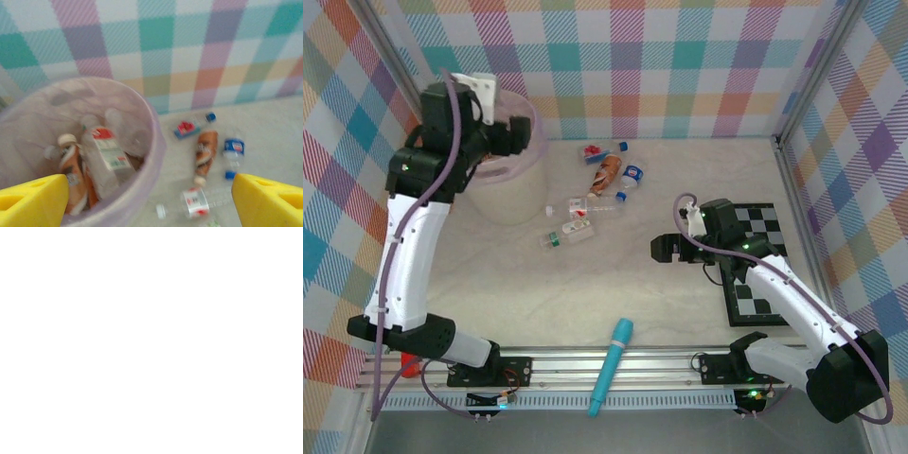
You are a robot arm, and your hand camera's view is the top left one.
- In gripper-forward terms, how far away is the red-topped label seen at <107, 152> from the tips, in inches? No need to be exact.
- 7 in
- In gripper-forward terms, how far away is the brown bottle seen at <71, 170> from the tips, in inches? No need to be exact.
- 7 in
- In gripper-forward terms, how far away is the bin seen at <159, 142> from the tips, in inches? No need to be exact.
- 7 in
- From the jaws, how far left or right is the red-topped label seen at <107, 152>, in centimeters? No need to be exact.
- Left 7 cm
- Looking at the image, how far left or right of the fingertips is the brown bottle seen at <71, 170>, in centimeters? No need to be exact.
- Left 13 cm
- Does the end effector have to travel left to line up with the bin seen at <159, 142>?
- No
